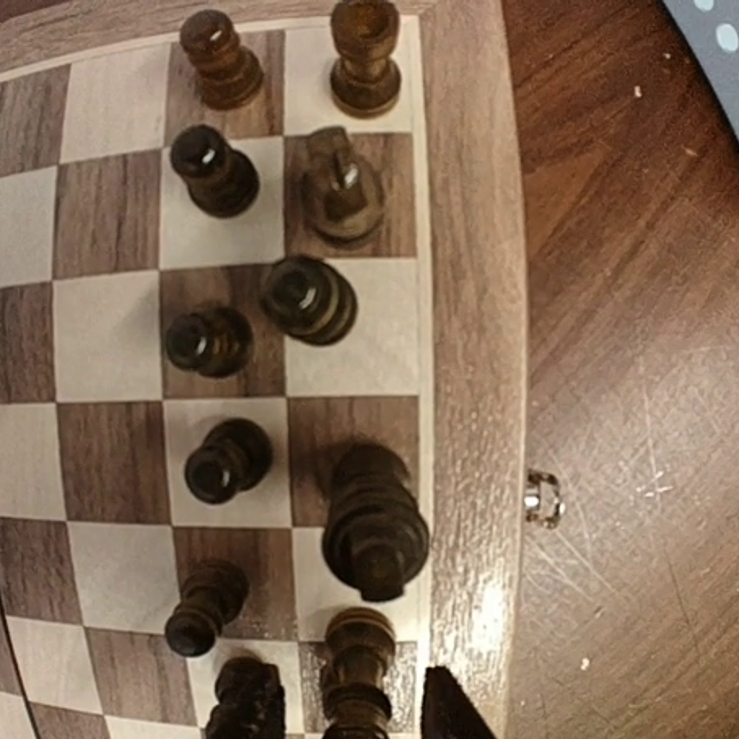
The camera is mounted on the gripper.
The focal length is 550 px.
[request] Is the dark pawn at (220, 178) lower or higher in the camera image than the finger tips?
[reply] higher
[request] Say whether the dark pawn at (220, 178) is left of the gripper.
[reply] yep
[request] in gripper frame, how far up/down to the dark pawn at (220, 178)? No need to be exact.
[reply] up 9 cm
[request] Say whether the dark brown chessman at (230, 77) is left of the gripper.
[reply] yep
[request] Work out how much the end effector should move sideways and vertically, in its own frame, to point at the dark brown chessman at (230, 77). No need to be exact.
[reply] left 3 cm, up 11 cm
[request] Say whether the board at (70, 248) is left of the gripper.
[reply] yep
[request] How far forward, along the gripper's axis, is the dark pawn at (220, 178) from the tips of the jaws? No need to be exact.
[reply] about 5 cm
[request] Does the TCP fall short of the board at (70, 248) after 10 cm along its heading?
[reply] nope
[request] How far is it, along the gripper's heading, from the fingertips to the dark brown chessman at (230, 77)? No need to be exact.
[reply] about 6 cm
